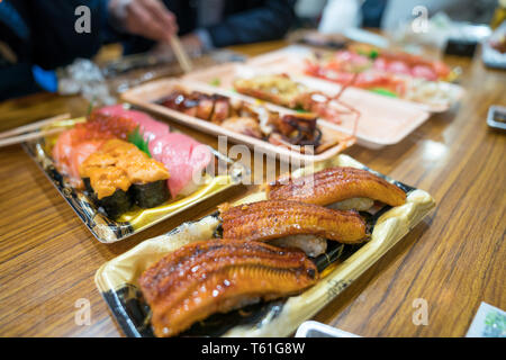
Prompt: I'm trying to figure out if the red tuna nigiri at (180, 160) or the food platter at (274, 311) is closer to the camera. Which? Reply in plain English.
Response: The food platter is closer to the camera.

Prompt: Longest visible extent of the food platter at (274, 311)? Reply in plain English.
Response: It comes to about 19.2 centimetres.

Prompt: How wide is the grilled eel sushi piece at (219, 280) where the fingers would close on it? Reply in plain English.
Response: Close to 3.8 centimetres.

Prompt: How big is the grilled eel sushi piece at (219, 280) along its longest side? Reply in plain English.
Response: It comes to about 9.1 centimetres.

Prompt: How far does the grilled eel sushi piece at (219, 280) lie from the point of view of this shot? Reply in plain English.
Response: Approximately 19.7 centimetres.

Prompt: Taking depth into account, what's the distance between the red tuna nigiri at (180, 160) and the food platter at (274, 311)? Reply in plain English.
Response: approx 14.8 centimetres

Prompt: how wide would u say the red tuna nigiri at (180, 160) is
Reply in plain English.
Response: Somewhere near 3.6 centimetres.

